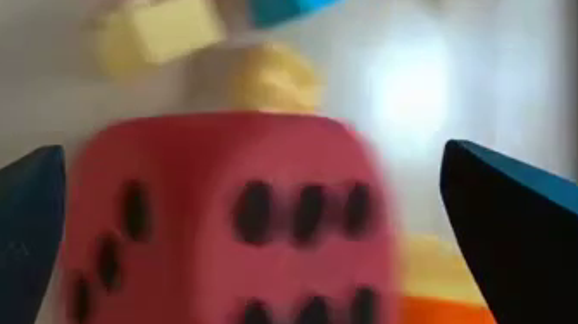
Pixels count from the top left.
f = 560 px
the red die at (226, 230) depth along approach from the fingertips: 1.8 cm.
